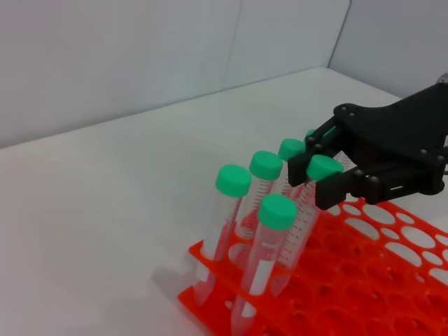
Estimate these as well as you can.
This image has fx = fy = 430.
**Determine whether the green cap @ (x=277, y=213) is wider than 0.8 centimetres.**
Yes

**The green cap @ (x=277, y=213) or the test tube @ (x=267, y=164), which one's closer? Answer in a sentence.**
Between the test tube @ (x=267, y=164) and the green cap @ (x=277, y=213), the lens is nearest to the green cap.

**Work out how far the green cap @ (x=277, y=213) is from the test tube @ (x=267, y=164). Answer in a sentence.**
Between the green cap @ (x=277, y=213) and the test tube @ (x=267, y=164), the distance is 5.5 centimetres.

